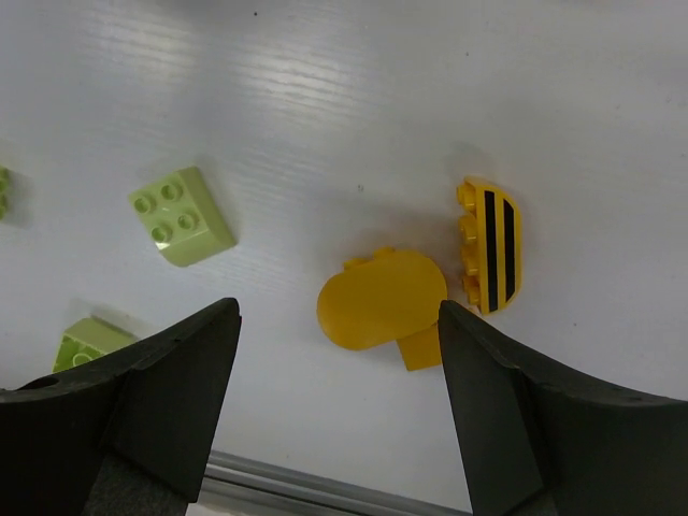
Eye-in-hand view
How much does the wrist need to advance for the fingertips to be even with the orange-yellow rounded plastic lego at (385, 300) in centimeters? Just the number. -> 2.9
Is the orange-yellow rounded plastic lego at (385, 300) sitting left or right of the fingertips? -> right
